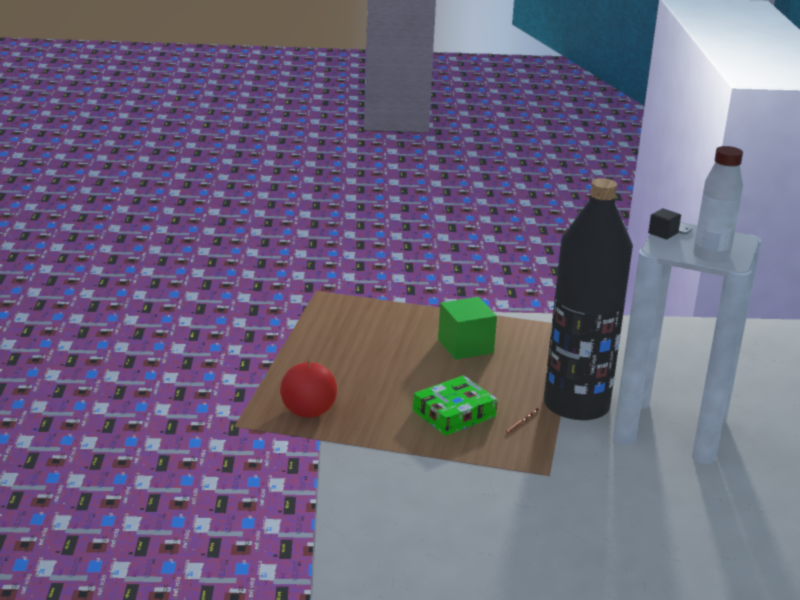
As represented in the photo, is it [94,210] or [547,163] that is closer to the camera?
[94,210]

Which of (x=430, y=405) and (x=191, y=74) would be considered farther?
(x=191, y=74)

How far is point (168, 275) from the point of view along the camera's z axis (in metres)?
3.912

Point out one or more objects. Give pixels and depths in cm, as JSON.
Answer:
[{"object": "cube", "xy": [664, 223], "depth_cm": 149.3}, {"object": "box", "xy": [454, 405], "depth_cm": 158.8}]

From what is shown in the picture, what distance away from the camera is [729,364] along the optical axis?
1482 millimetres

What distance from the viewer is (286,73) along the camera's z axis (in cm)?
574.3

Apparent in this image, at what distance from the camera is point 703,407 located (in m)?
1.519

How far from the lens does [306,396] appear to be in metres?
1.562

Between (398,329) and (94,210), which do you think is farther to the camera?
(94,210)

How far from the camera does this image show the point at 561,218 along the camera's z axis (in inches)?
174.13

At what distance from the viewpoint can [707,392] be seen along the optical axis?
1507 mm

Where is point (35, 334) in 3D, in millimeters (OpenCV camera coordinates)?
(-1029, 97, 3556)

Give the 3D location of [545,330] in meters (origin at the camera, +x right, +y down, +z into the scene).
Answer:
(0.211, 0.044, 1.829)

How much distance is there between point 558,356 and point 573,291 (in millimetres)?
98

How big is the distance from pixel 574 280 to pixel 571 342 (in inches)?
3.35

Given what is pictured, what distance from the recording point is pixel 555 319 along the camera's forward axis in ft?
5.212

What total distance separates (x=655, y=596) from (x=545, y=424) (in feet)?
1.087

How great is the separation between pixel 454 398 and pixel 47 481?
1.646 meters
